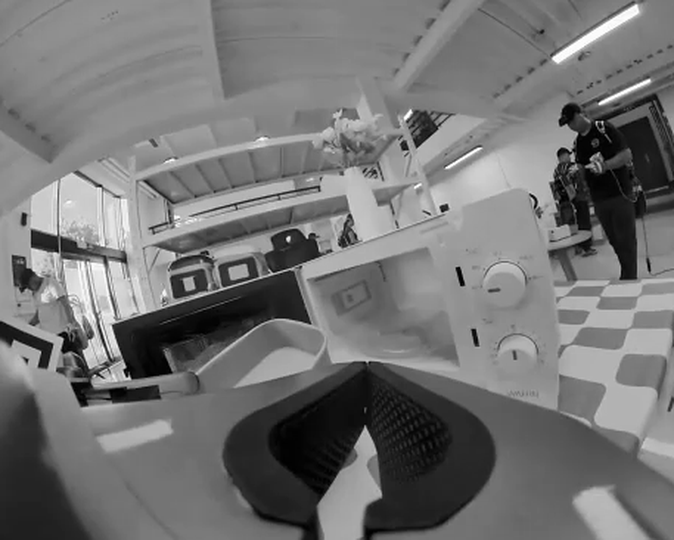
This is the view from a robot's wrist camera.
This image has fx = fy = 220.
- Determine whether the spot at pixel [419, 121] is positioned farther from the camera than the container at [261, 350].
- yes
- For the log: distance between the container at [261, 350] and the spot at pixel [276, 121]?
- 11.8 feet
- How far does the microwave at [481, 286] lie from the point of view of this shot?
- 0.6 feet
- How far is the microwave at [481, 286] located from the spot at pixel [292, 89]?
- 8.3 feet
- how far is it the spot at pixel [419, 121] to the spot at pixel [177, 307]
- 17.0 feet
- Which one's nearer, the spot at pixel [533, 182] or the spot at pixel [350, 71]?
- the spot at pixel [350, 71]
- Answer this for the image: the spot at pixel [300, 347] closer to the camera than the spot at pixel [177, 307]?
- yes
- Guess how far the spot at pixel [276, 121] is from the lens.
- 9.6 feet
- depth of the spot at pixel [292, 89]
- 6.1 feet
